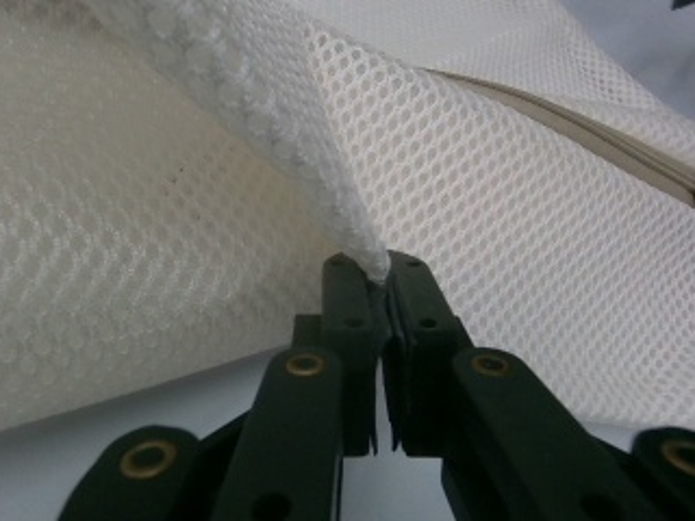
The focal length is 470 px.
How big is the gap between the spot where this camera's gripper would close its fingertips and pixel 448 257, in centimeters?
2.6

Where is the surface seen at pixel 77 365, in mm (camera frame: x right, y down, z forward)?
(-54, 21, 91)

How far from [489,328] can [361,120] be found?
64 millimetres

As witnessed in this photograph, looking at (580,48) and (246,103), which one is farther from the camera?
(580,48)

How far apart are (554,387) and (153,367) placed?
106mm

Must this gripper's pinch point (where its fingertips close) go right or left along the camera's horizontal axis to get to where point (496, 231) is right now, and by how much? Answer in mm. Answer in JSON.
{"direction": "right", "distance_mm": 36}

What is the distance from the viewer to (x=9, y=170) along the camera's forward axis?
90mm

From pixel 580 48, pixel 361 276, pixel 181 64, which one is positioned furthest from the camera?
pixel 580 48

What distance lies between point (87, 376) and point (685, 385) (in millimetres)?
164

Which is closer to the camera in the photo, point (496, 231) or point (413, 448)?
point (413, 448)

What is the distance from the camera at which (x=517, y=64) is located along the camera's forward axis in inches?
8.27

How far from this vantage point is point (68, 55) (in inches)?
4.51

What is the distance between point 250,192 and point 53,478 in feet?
0.25

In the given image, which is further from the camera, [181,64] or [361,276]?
[361,276]

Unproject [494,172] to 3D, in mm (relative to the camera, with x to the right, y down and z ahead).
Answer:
(41, -24, 133)

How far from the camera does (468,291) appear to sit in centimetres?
12.5

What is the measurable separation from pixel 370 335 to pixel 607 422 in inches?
3.95

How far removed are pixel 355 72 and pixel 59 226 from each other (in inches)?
3.04

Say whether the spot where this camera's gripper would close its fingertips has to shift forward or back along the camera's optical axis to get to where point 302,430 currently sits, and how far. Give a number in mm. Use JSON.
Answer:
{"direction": "back", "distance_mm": 57}

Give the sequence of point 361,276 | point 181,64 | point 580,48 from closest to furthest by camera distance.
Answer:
point 181,64 → point 361,276 → point 580,48

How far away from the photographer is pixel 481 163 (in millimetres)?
131

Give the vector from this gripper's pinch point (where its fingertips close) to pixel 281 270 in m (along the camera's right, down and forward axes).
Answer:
(-0.020, -0.005, -0.006)

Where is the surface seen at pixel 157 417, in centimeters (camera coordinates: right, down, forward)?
(-4.3, 3.6, 10.4)

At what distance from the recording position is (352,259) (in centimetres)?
10.1

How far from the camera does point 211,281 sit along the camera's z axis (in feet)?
0.33

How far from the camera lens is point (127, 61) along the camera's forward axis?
4.74 inches

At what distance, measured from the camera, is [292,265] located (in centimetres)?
10.9
